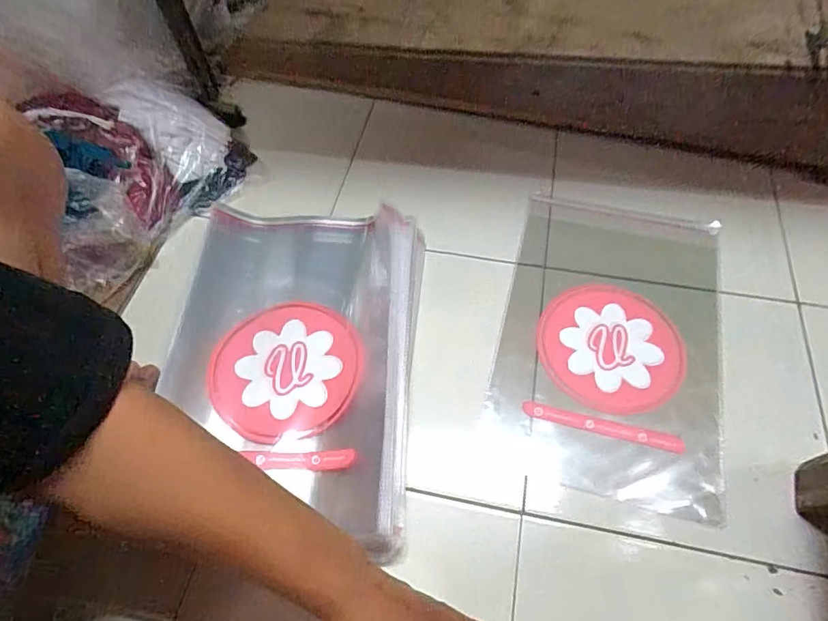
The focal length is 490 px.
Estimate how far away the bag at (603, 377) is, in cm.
57.8
